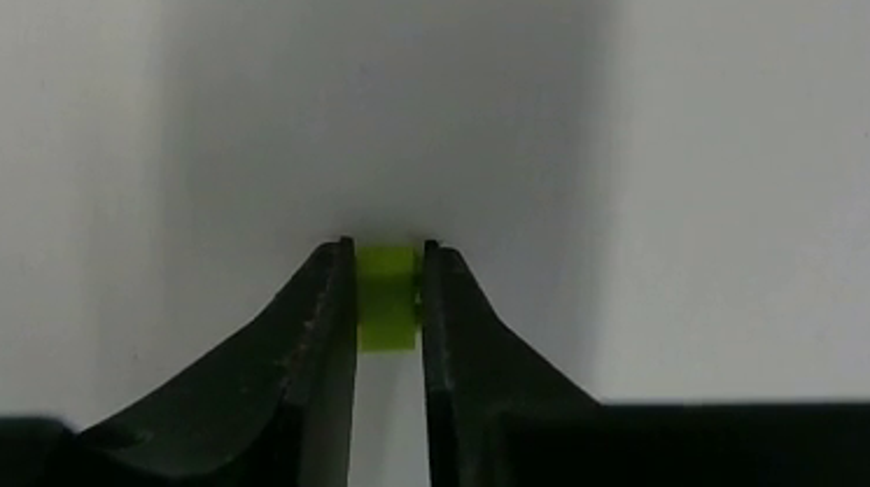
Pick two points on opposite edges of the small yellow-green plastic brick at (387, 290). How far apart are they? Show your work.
Physical span ~ 1.8 cm
Edge pixels: (387, 245), (387, 350)
Span in the image = 350 - 245 = 105 px
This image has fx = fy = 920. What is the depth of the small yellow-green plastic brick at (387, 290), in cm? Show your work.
Depth = focal length * physical span / span in the image = 920 * 1.8 / 105 = 15.8 cm
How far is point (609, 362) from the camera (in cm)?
16.1
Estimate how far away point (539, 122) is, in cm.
14.0
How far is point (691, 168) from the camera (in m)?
0.145
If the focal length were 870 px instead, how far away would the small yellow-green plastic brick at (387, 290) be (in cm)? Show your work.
Depth = focal length * physical span / span in the image = 870 * 1.8 / 105 = 14.9 cm
